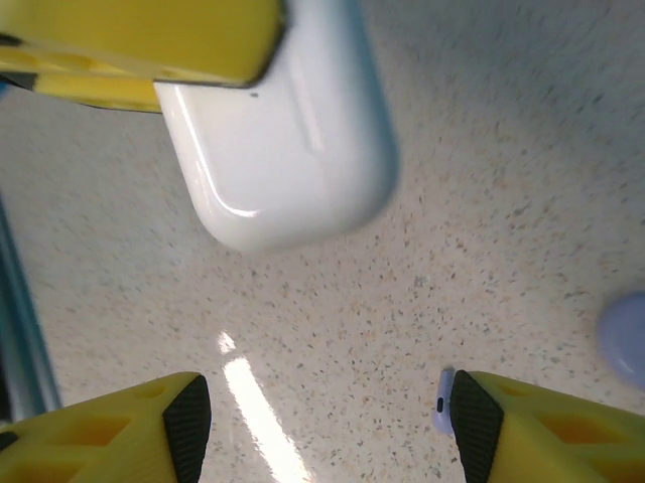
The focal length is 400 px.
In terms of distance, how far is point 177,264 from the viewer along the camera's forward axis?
1.015 feet

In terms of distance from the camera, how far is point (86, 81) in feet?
0.298

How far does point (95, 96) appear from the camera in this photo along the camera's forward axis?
9.6 centimetres

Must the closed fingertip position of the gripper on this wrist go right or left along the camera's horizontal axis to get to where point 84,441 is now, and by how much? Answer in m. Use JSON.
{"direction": "left", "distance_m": 0.044}

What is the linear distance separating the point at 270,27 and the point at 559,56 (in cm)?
25.9

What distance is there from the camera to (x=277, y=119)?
7.1 cm

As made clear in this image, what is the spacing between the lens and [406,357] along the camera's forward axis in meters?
0.236

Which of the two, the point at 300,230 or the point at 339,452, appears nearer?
the point at 300,230

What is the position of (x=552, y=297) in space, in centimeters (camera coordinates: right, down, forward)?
(12.8, 2.9, 21.8)

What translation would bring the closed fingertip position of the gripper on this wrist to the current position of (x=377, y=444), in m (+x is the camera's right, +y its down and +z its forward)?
(0.030, 0.082, 0.137)

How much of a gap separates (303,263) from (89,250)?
0.206m

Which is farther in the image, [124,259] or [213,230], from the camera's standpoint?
[124,259]

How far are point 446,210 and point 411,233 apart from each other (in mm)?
26

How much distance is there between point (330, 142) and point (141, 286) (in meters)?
0.292

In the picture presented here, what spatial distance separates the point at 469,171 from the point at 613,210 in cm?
8.2

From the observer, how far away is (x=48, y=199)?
0.379 metres

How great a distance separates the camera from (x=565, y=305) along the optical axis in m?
0.215

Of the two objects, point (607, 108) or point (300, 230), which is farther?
point (607, 108)

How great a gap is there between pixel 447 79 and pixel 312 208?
0.242 metres

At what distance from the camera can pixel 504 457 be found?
0.219 feet

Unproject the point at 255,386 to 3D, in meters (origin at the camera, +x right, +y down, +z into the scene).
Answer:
(-0.046, 0.095, 0.263)

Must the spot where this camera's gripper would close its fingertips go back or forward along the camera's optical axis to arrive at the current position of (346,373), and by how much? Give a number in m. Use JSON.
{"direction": "forward", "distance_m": 0.153}

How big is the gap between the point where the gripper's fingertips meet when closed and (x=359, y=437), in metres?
0.163

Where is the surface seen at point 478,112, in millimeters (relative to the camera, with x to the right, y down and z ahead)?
(102, -88, 259)

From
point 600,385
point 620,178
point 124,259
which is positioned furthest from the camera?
point 124,259

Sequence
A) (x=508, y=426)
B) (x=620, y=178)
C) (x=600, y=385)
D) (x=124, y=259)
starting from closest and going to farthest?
(x=508, y=426)
(x=600, y=385)
(x=620, y=178)
(x=124, y=259)

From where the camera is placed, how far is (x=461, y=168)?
0.831 ft
